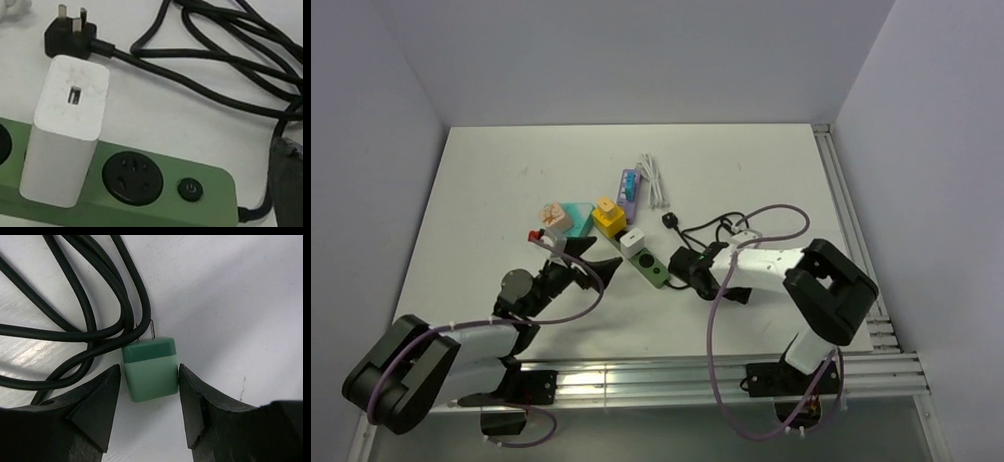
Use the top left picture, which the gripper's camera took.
Question: distance camera the black three-pin plug at [70, 33]
Answer: 37.4cm

Question: What does the white charger at [64, 129] measure lengthwise?
Answer: 7.6cm

Question: Tell me the width of the free round socket at [131, 180] in the real world.
Answer: 3.6cm

Question: Compare the depth of the free round socket at [131, 180] and the white charger at [64, 129]; which is closer to the camera?
Answer: the white charger

Question: What's the minimum gripper opening that fits around the white charger at [64, 129]?
Answer: 3.1cm

Question: Tell me how far it is between the green power strip at [159, 193] and the free round socket at [131, 180].
Answer: 1.8cm

